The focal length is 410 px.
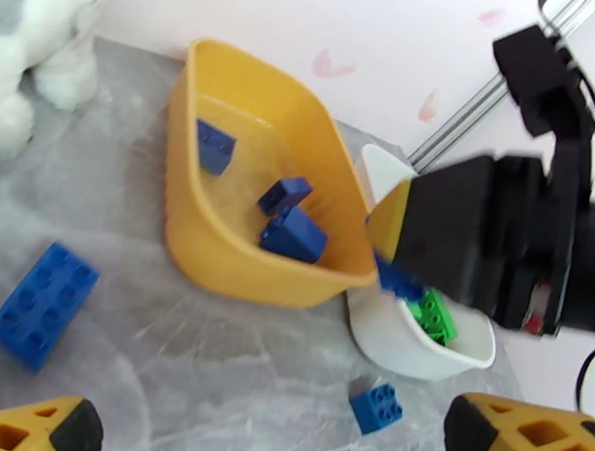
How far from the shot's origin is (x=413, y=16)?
1.534 ft

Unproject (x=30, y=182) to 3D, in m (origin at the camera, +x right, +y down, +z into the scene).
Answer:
(-0.169, -0.027, 0.216)

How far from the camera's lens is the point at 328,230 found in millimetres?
354

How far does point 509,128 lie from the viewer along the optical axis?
62.2 cm

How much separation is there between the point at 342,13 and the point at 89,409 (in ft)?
1.549

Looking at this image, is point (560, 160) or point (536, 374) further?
point (536, 374)

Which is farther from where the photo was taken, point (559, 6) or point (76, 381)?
point (559, 6)

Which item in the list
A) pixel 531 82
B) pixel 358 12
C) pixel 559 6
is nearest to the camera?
pixel 531 82

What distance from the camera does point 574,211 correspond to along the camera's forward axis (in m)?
0.109

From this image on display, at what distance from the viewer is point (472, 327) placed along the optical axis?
384mm

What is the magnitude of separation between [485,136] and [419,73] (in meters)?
0.190

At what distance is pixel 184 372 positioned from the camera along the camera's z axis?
0.716ft

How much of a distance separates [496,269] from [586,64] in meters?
0.643

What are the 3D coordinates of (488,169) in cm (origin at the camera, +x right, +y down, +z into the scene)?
(7.3, -2.1, 14.1)

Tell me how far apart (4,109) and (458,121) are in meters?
0.681

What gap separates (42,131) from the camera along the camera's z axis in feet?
0.796

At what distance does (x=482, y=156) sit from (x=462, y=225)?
2.8 cm

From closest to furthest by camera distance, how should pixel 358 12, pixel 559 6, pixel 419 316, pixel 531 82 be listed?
pixel 531 82, pixel 419 316, pixel 358 12, pixel 559 6

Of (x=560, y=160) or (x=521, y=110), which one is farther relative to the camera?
(x=521, y=110)

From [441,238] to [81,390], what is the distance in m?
0.182

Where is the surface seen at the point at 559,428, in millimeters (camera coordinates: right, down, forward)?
(58, 44, 65)

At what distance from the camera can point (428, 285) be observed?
145 mm

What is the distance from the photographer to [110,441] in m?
0.165
